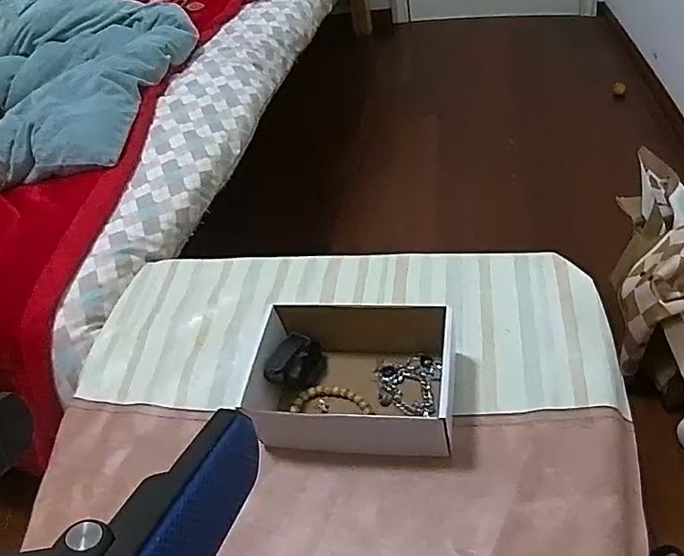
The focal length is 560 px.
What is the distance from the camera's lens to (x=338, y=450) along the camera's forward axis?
49.9 cm

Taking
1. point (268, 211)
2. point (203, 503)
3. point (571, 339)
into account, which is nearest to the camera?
point (203, 503)

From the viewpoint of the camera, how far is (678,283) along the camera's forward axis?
76.4 cm

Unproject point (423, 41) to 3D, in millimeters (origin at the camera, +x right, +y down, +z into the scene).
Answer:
(307, -984, 2195)

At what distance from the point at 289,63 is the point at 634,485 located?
119.0cm

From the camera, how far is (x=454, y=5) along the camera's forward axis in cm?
229.0

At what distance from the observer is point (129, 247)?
0.770m

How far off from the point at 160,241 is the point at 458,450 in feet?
1.766

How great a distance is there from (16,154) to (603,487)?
41.07 inches

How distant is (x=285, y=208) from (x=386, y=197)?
0.906 ft

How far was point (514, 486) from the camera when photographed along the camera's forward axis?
1.450ft

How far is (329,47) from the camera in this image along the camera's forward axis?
2.308m

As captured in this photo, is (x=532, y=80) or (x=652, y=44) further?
(x=532, y=80)

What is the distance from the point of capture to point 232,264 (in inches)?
28.30

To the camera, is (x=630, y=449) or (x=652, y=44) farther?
(x=652, y=44)

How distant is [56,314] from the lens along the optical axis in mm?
662

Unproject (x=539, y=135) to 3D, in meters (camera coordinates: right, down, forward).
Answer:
(0.576, -0.425, 1.559)

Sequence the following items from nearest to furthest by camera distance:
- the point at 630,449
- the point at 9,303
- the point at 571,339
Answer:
the point at 630,449 < the point at 571,339 < the point at 9,303

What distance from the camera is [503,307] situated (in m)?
0.577

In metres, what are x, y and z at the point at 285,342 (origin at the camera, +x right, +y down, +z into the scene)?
(-0.056, 0.062, 0.545)

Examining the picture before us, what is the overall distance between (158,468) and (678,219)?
954 millimetres

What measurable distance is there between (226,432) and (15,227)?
87.0 cm

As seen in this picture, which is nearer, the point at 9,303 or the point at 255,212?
the point at 9,303
